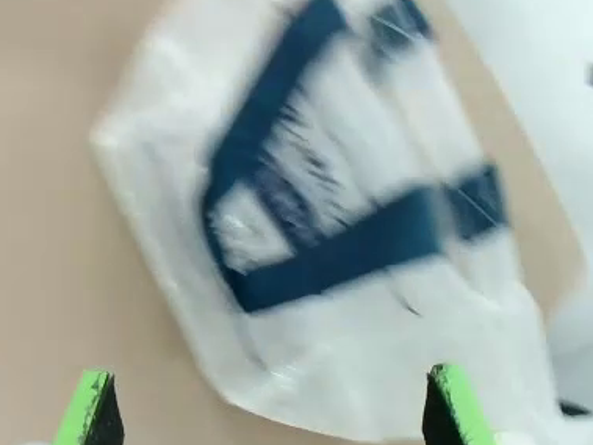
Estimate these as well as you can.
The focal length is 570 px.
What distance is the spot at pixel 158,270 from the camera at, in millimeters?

408 millimeters from the camera.

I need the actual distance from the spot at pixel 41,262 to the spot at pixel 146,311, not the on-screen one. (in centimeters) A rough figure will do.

Approximately 8 centimeters.

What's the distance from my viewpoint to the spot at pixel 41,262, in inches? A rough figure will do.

I'd estimate 14 inches.

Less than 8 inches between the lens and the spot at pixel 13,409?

No

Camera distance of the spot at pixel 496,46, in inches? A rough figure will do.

Around 52 inches.

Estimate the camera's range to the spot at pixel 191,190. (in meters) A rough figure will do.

0.44 meters.

